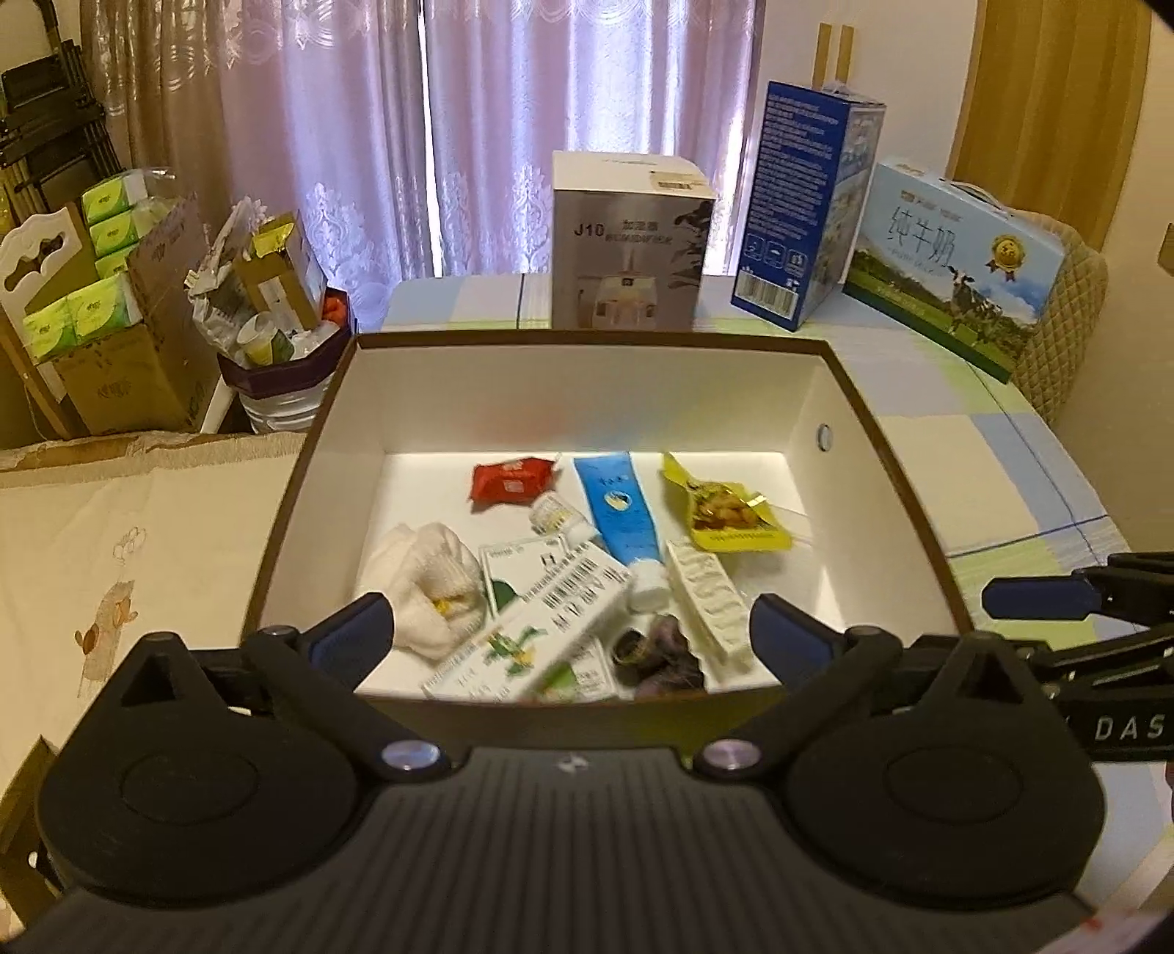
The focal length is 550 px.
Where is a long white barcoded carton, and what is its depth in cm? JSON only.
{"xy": [540, 630], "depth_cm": 27.0}
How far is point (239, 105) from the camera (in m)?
1.022
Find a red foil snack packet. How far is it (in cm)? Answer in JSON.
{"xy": [511, 481], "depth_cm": 38.3}
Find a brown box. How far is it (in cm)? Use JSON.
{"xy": [287, 276], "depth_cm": 84.9}
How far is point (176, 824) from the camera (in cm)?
3.8
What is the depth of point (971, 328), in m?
0.555
